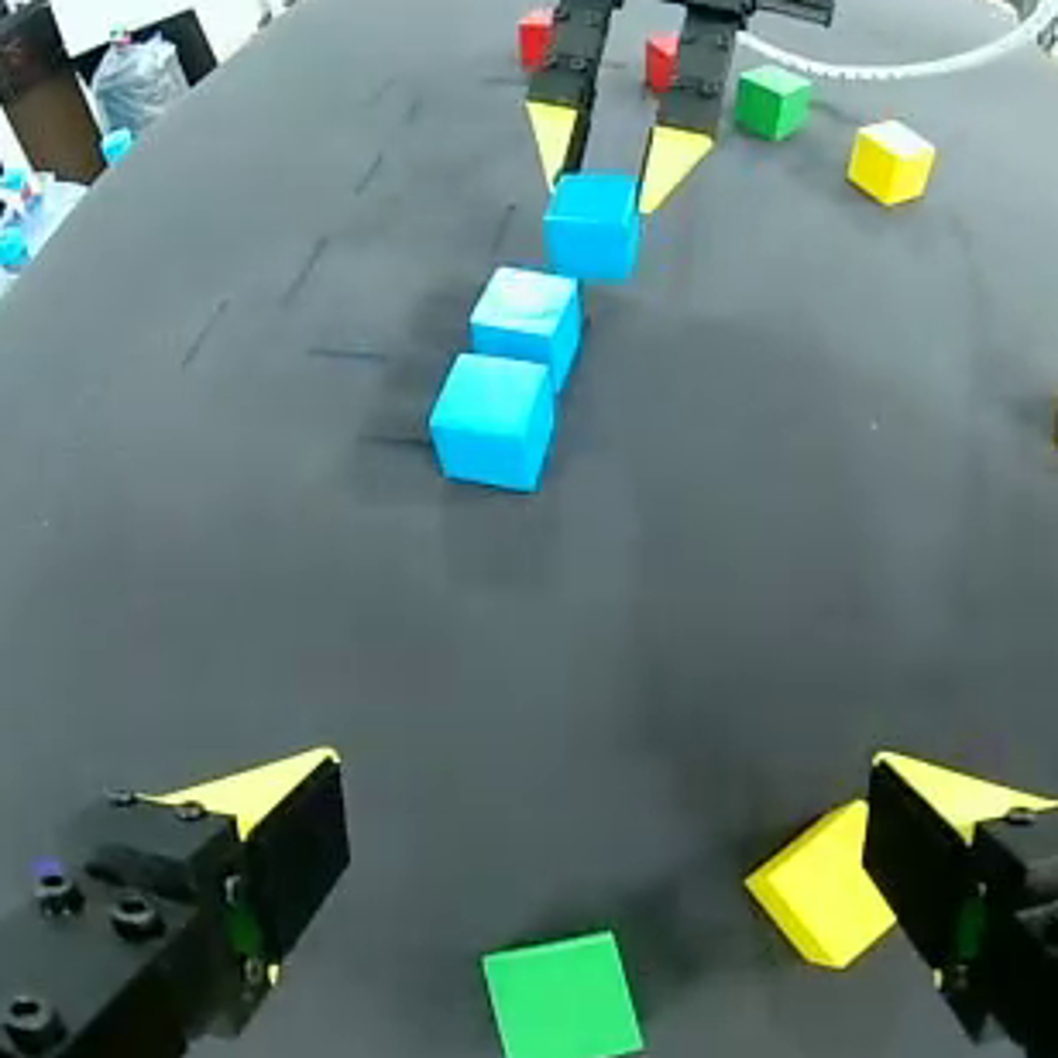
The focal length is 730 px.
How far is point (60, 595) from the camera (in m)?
0.210
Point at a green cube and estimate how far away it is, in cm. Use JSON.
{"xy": [558, 997], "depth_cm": 13.2}
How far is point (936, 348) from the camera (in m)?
0.271
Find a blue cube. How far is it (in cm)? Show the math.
Position in the image: (489, 413)
Edges: (479, 484), (504, 359)
Apparent size = √((504 − 479)² + (484 − 359)²) = 127 px
Actual size ≈ 4.0 cm
Depth = focal length × actual size ÷ apparent size = 730 × 4.0 ÷ 127 = 23.0 cm
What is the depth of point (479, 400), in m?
0.216
